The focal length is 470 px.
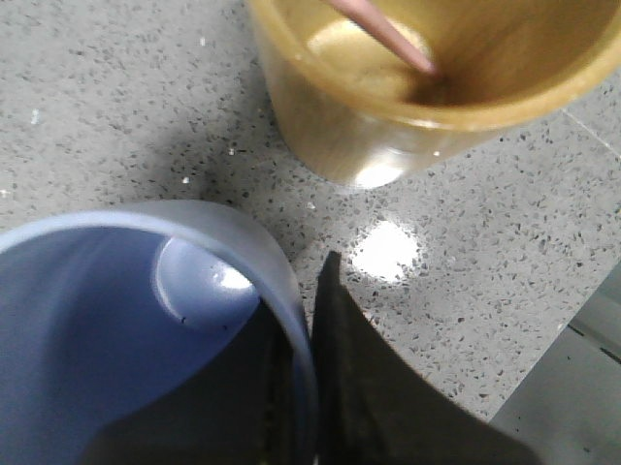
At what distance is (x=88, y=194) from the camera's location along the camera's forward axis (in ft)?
0.694

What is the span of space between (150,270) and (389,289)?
102 millimetres

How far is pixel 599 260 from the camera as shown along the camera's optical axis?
213mm

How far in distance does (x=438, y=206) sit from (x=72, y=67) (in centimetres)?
17.4

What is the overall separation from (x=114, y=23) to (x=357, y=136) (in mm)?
163

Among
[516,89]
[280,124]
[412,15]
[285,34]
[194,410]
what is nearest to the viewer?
[194,410]

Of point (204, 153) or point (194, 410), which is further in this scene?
point (204, 153)

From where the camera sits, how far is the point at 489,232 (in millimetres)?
213

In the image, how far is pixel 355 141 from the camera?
0.110 meters

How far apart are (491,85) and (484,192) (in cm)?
6.2

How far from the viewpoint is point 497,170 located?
213 millimetres

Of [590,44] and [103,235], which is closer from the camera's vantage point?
[590,44]

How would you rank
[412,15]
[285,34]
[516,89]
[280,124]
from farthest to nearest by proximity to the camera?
[412,15] > [280,124] > [516,89] > [285,34]

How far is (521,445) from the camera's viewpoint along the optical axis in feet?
0.199

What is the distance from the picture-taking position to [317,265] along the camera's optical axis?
212mm

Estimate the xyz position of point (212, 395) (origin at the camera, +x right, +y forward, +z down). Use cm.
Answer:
(-1.4, 6.9, 2.7)

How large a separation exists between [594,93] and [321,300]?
0.176m

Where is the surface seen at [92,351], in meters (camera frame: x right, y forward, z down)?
(-0.067, 0.146, 0.043)

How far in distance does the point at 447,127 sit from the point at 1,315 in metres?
0.106

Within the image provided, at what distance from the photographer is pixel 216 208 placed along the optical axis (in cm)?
15.8

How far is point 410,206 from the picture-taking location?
0.698ft

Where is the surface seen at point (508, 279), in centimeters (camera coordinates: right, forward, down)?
(8.8, 21.3, 3.0)

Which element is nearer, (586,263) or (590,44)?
(590,44)
